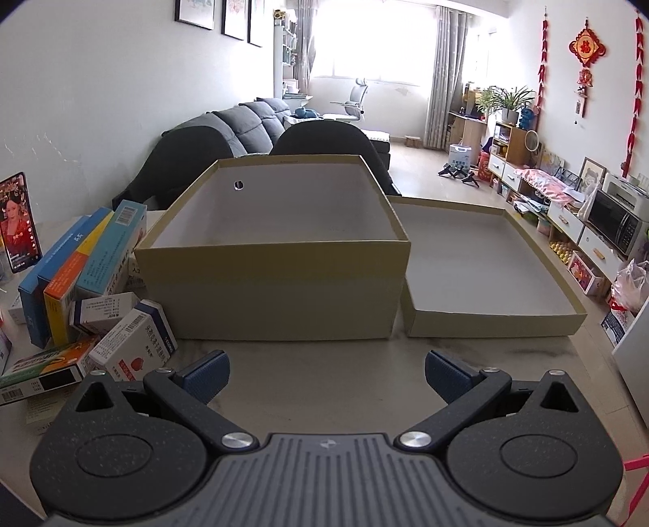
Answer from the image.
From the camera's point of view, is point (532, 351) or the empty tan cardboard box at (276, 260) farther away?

point (532, 351)

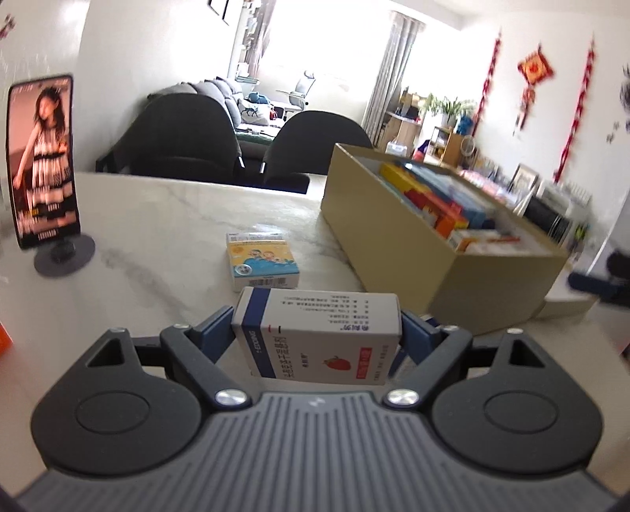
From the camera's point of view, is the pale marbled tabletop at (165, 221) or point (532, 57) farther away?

point (532, 57)

